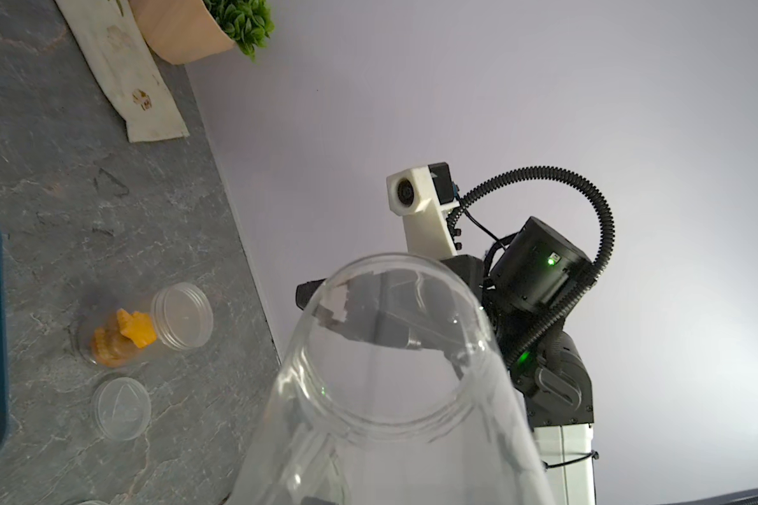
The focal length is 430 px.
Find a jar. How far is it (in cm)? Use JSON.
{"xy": [168, 322], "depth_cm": 40.8}
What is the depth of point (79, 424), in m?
0.423
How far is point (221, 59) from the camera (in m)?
0.751
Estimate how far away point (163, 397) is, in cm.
52.1
